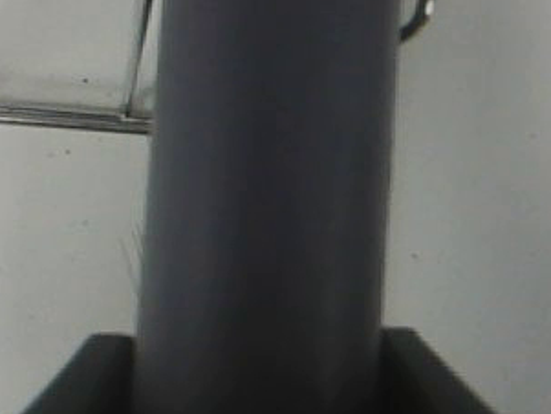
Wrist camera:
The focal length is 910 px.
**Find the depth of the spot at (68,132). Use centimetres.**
The range from the camera to the spot at (68,132) is 22.5 cm.

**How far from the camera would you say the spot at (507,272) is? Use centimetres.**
The camera depth at the spot at (507,272) is 24.7 cm.

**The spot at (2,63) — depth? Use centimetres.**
The depth of the spot at (2,63) is 22.1 cm.

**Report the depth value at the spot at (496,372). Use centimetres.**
The camera sees the spot at (496,372) at a depth of 24.6 cm.

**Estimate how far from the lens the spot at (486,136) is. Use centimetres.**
The estimated depth of the spot at (486,136) from the camera is 24.6 cm.

